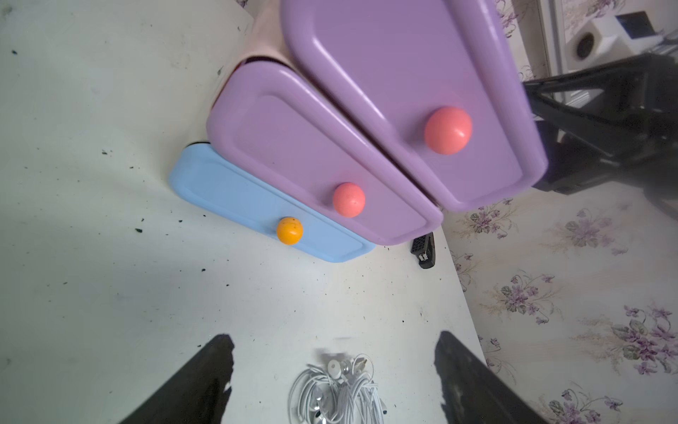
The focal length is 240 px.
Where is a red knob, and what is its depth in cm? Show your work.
Position in the image: (448, 130)
Opposite edges: (426, 123), (469, 137)
Size in pixels = sqrt((469 - 426)**2 + (137 - 123)**2) = 45 px
Actual size ~ 2.4 cm
Depth = focal length * actual size / size in pixels = 240 * 2.4 / 45 = 12.8 cm
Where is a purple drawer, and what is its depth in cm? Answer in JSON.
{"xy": [401, 59], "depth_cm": 11.4}
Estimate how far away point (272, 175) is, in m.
0.164
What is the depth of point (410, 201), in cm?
19.0
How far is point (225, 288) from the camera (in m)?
0.199
